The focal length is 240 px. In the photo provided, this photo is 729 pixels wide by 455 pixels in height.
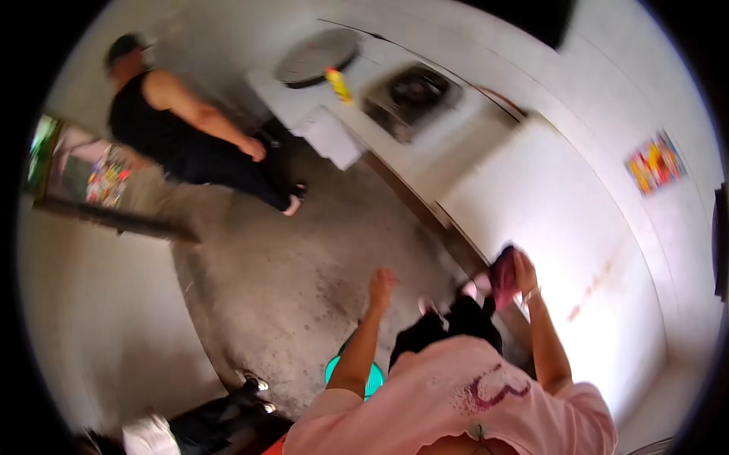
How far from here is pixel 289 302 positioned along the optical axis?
1618 mm

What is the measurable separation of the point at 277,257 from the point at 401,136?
1304mm

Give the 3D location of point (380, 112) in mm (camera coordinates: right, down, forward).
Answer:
(28, -542, 878)

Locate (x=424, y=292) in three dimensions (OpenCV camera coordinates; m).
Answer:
(0.303, 0.306, 1.372)

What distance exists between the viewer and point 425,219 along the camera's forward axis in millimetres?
1474

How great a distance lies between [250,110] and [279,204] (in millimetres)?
792

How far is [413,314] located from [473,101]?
1196 mm

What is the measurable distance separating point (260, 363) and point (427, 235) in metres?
1.632

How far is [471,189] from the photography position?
64.8 cm

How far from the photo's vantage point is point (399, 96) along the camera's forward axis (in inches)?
32.88

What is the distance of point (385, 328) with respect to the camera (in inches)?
55.62

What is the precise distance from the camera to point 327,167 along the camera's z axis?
5.463 ft

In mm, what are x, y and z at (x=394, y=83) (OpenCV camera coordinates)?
(87, -685, 844)

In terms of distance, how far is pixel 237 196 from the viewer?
5.243 feet

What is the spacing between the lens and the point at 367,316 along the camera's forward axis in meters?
0.511

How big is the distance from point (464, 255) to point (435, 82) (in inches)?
37.81

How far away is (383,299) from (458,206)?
363 millimetres

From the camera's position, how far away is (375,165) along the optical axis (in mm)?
1600
